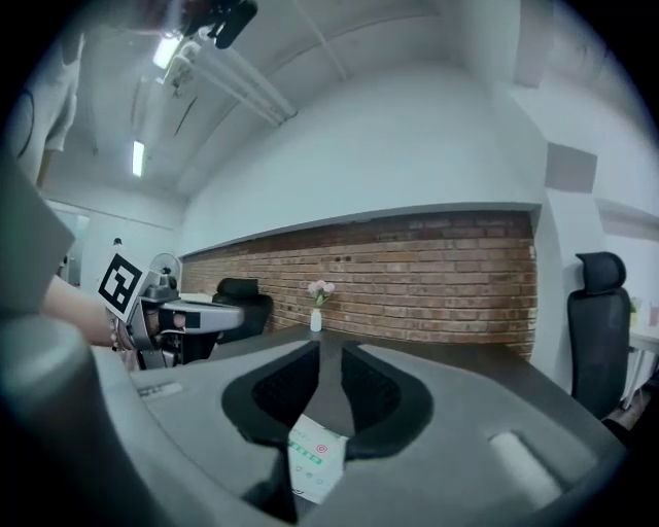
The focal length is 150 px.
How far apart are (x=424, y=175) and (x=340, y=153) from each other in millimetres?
595

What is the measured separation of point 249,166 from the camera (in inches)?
63.18

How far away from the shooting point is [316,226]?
113.4cm

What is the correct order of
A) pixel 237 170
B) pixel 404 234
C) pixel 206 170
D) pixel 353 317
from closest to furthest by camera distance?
pixel 404 234 < pixel 353 317 < pixel 237 170 < pixel 206 170

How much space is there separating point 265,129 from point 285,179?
51.37 inches

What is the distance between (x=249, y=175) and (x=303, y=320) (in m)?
1.701

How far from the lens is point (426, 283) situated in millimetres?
736

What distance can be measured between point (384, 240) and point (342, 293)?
1.371ft

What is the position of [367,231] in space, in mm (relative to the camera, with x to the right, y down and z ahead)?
(228, -207, 938)

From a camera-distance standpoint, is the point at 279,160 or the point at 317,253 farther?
the point at 279,160

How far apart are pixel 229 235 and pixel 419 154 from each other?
189.0cm

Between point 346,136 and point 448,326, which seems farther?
point 346,136

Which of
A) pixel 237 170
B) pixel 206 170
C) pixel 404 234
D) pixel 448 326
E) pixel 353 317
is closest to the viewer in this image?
pixel 448 326

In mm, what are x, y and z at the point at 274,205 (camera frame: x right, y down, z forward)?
(-469, -494, 1211)

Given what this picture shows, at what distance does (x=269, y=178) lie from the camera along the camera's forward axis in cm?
132.8

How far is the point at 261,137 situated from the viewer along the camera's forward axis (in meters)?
1.624

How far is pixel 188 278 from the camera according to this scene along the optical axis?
9.140ft

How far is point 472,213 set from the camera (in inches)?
25.43

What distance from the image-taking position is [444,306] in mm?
676

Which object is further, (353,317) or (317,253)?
(317,253)

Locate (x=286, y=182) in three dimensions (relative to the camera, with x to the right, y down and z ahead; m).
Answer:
(-0.364, -0.681, 1.182)

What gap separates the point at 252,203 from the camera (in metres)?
1.401

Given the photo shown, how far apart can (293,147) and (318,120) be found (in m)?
0.347
